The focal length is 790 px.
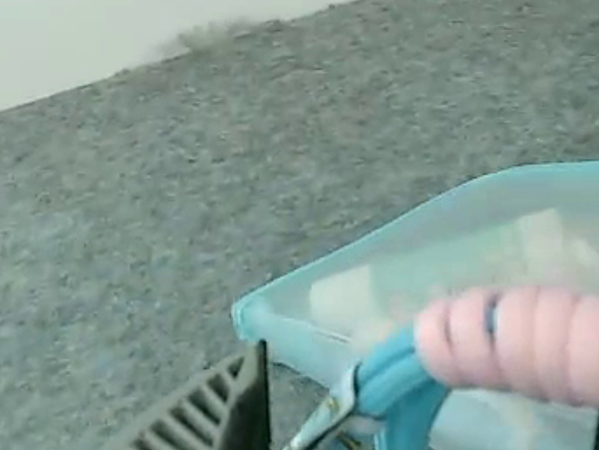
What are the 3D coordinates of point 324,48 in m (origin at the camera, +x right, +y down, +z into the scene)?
(0.013, -0.091, 0.409)

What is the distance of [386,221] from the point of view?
30.3cm

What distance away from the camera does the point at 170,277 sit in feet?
1.008

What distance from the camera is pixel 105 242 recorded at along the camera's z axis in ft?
1.086

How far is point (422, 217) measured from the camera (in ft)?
0.964

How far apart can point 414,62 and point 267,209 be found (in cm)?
11.5

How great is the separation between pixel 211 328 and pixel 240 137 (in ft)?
0.373

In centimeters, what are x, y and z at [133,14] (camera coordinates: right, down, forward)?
(-9.2, -11.8, 45.2)

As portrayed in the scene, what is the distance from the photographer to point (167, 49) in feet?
1.433

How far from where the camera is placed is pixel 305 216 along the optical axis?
31.7cm

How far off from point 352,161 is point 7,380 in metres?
0.157

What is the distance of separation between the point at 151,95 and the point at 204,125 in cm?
4.7

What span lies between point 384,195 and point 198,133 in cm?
10.7

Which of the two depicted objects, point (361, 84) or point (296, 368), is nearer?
point (296, 368)

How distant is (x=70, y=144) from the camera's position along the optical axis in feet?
1.287

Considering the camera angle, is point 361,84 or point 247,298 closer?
point 247,298

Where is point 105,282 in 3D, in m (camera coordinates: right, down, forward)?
(-0.075, 0.022, 0.313)

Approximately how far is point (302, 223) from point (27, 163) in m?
0.153

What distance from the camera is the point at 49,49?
17.92 inches

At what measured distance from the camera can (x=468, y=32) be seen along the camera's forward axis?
39.0 cm
